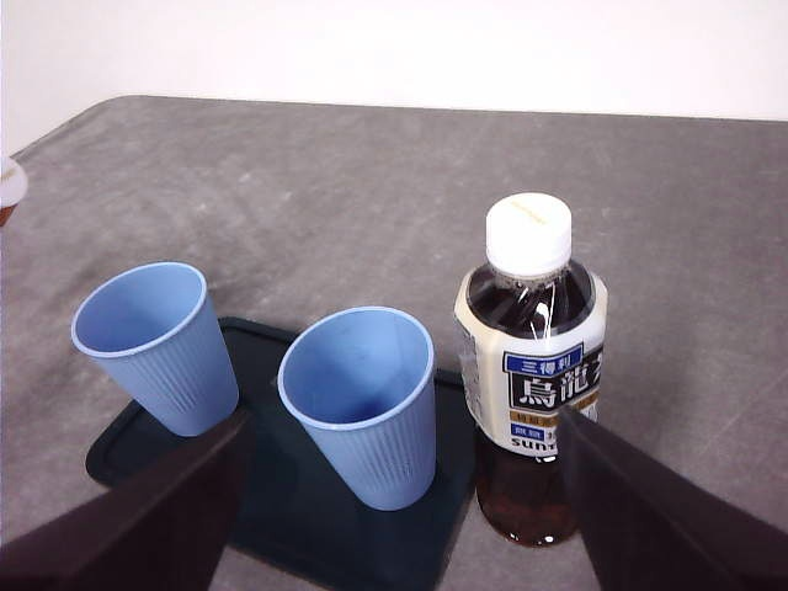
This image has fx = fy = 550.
**Question:** Is the target, the dark bottle at [528, 368], left or right of where the fingers are? Reply in plain English.
**Answer:** I'd say right.

**Question:** Report the distance the dark bottle at [528, 368] lies ahead of the fingertips along the gripper's heading. Reply in plain English.
**Answer:** It's 8.2 centimetres.

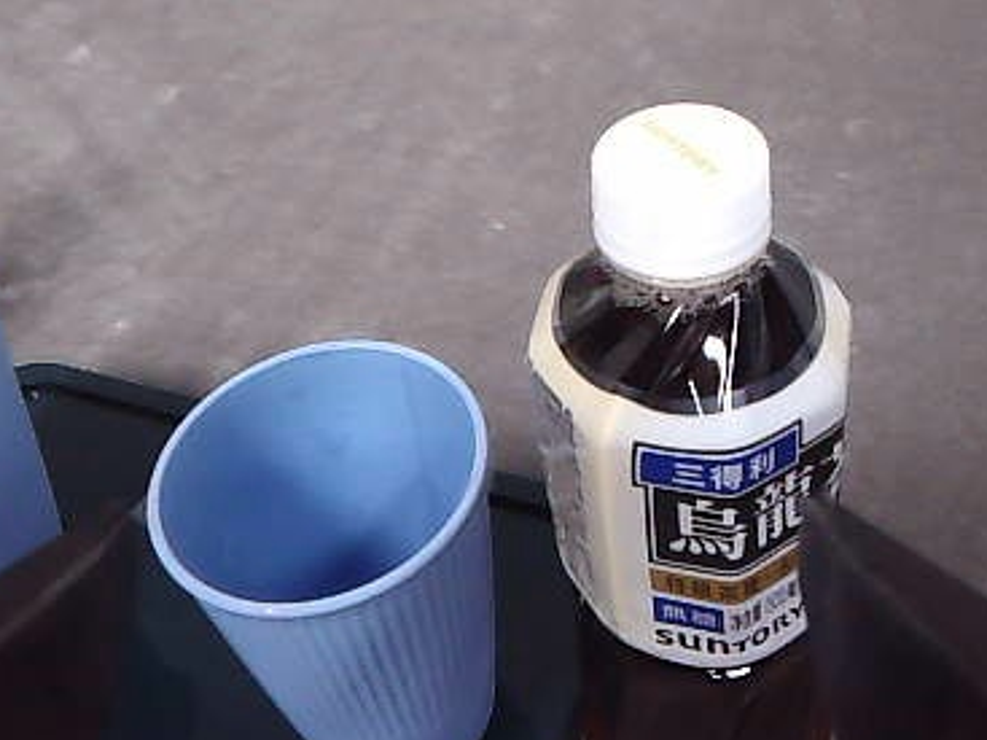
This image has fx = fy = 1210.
**Question:** Is the target, the tray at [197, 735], left or right of where the fingers are? Reply in plain English.
**Answer:** I'd say left.

**Question:** Report the distance the tray lies ahead of the fingertips along the gripper's heading. Reply in plain English.
**Answer:** It's 17.7 centimetres.

